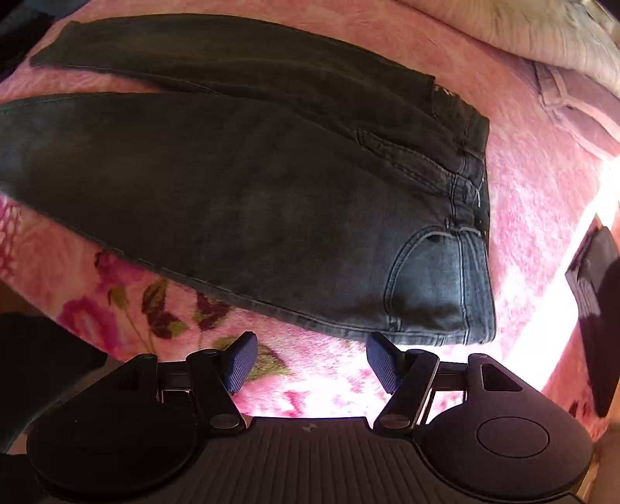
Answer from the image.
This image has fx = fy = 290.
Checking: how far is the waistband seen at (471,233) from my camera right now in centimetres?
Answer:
Close to 30.0 centimetres.
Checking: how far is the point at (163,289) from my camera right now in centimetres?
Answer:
Close to 25.7 centimetres.
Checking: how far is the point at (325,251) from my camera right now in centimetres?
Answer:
Close to 27.7 centimetres.
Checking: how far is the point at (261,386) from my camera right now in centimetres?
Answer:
Close to 26.0 centimetres.
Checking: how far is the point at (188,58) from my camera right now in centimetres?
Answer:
Close to 30.0 centimetres.
